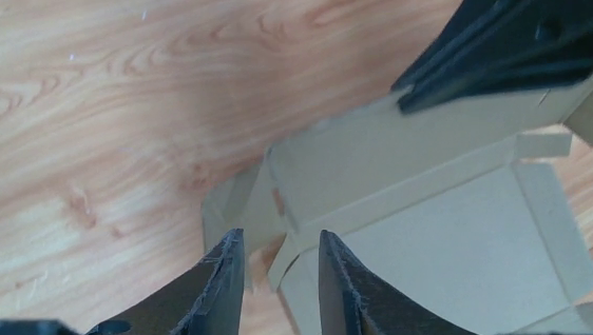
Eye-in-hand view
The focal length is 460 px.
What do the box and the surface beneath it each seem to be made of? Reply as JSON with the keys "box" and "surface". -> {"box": "cardboard", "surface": "wood or wood-look material"}
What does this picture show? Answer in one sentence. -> Dark gripper fingers are handling a pale, partly folded open box on a wood-grain surface.
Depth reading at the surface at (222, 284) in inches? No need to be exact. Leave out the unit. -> 4
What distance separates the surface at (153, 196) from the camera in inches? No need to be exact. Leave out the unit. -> 14
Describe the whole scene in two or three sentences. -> A pale grey, open box with folded flaps, apparently cardboard, sits on a light brown wood-grain surface. Dark gripper fingers reach in from the bottom edge, near a corner of the box. More dark fingers at the upper right are touching one of its raised sides.
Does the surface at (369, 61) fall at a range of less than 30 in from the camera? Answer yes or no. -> Yes.
